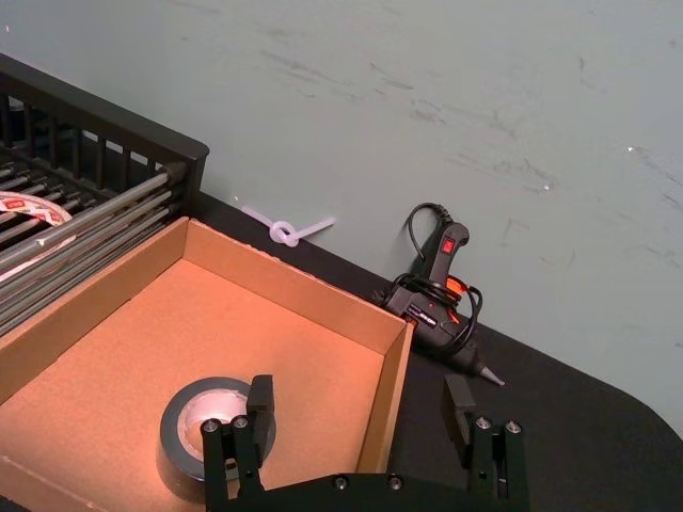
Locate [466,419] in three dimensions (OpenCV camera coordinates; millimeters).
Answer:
(47, 60, 160)

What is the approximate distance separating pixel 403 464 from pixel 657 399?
11.75 inches

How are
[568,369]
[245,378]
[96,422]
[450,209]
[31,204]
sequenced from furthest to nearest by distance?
[568,369] > [450,209] > [31,204] > [245,378] > [96,422]

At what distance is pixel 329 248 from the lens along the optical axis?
42.9 cm

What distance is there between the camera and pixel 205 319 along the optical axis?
307 millimetres

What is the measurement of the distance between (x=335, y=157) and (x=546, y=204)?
0.185 metres

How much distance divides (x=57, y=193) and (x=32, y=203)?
1.54 inches

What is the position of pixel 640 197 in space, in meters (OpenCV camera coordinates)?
(0.232, -0.050, 0.325)

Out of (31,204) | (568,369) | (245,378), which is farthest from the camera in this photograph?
(568,369)

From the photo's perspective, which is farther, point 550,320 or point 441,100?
point 550,320

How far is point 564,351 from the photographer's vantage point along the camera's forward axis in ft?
1.335

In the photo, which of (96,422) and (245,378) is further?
(245,378)

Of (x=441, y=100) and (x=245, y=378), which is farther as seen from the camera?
(x=441, y=100)

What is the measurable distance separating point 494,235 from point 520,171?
0.060 m

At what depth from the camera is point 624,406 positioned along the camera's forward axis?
1.287 ft

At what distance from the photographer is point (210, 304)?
320mm

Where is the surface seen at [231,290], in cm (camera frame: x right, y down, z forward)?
(-9.2, 2.3, 34.1)

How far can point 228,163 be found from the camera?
1.375ft

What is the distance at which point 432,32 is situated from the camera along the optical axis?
1.031ft

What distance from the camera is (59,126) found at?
342 mm

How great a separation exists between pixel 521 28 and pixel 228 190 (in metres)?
0.296

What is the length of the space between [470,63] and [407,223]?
0.464 ft

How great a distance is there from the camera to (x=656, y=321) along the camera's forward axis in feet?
1.205
